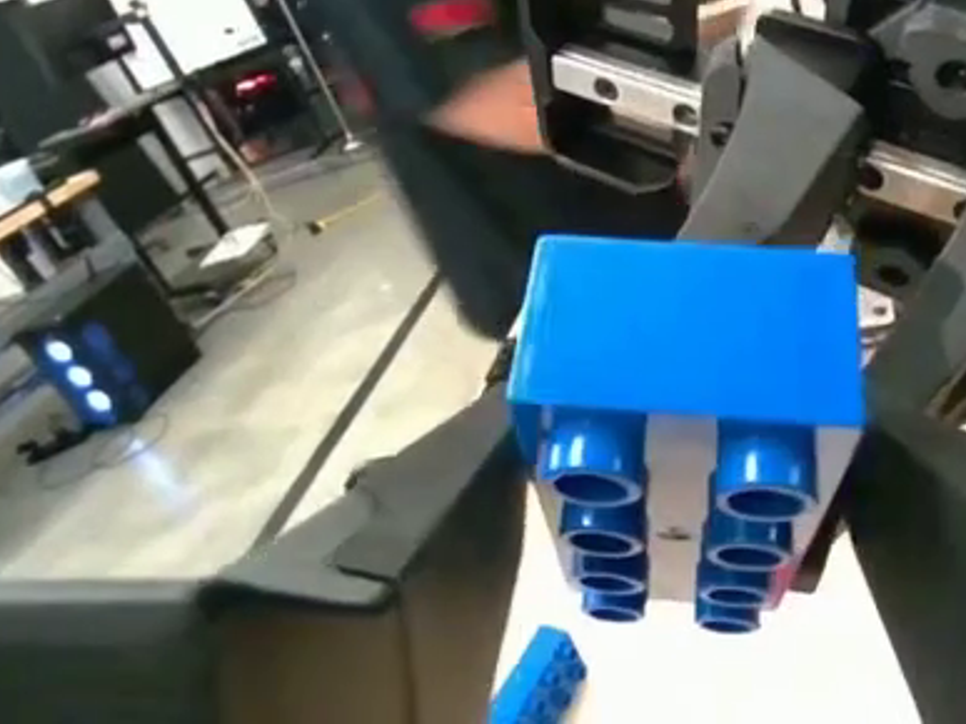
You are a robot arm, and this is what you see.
Planning a pinch grasp: is the blue block at (x=687, y=360) narrower than the 0.74 inches finger gap?
A) No
B) Yes
A)
What's the z-distance of the blue block at (x=687, y=360) from the camera?
A) 4.6 inches
B) 2.1 inches
C) 3.1 inches
D) 1.4 inches
C)
